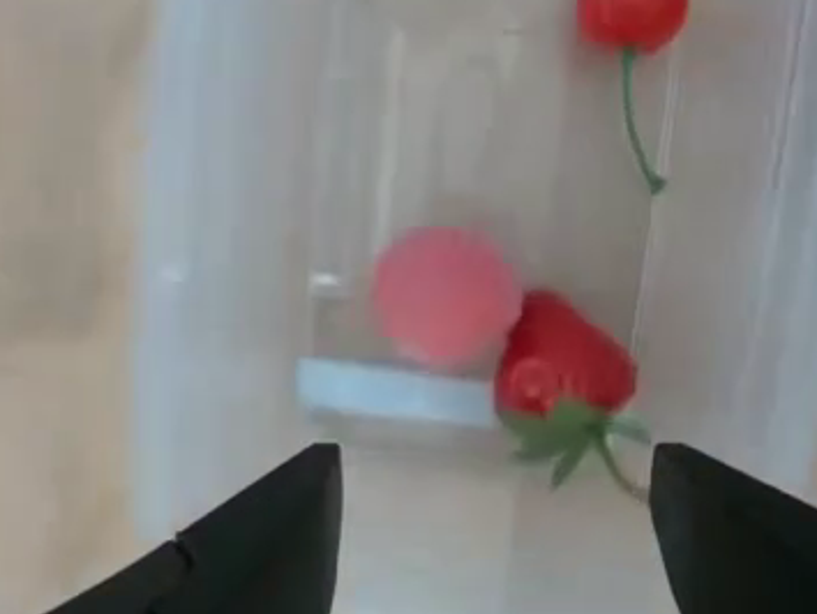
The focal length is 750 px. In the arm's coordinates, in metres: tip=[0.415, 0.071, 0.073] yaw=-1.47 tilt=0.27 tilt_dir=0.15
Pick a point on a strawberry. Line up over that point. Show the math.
Strawberry: at (564, 363)
Spot straight below the gripper: (482, 404)
Error right in the image ≈ 0.016 m
Error up in the image ≈ 0.012 m
Image right, in the arm's axes = (cos(yaw), sin(yaw)) = (cos(-1.47), sin(-1.47)) = (0.101, -0.995)
Image up, in the arm's axes = (-sin(yaw), cos(yaw)) = (0.995, 0.101)
Move = error right × image right + error up × image up = 0.016 × (0.101, -0.995) + 0.012 × (0.995, 0.101) = (0.014, -0.015) m
Goal = tip + move = (0.415, 0.071) + (0.014, -0.015) = (0.429, 0.056) m
Distance to move = √(0.014² + (-0.015)²) = 0.021 m
Already lined up (within 0.02 m)? 0.021 ≥ 0.02, so no
